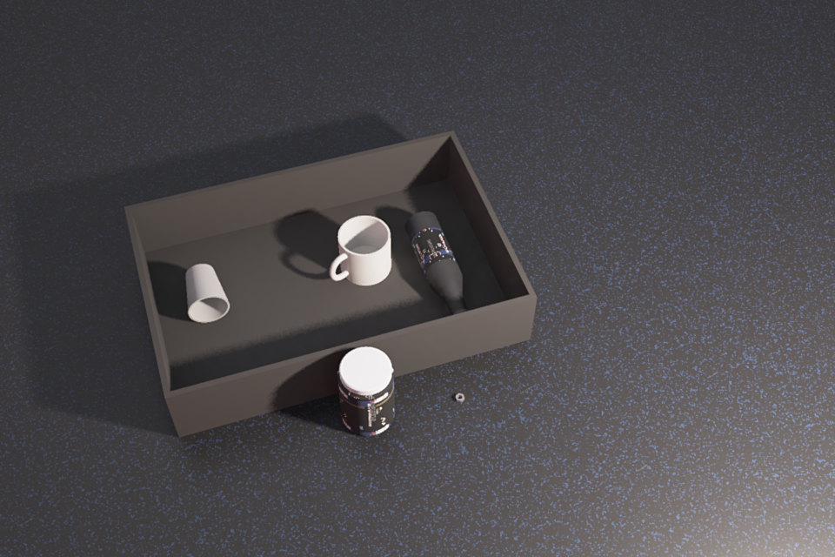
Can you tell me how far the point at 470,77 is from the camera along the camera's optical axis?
2.141 metres

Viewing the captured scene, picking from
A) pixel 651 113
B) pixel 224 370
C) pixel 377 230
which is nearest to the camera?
pixel 224 370

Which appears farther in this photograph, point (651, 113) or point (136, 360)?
point (651, 113)

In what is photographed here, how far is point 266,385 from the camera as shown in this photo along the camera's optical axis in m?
1.586

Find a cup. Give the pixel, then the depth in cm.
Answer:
(204, 294), 170.3 cm

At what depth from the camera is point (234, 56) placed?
2.176 m

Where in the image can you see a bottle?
(437, 259)

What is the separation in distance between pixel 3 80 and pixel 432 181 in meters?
0.934

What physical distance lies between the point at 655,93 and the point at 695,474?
0.868 m

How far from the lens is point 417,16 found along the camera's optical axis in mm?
2260

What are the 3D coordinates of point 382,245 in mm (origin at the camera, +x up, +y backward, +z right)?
(58, -1834, -63)

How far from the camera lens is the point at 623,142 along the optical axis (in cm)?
202.8

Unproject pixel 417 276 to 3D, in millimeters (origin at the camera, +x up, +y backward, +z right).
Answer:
(4, -1816, -1)

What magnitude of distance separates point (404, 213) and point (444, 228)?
8.1 centimetres

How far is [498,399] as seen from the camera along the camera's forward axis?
1.667 metres

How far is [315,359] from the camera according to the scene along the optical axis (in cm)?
157.4

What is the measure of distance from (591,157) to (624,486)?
0.701m

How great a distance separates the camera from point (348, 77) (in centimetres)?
213.7
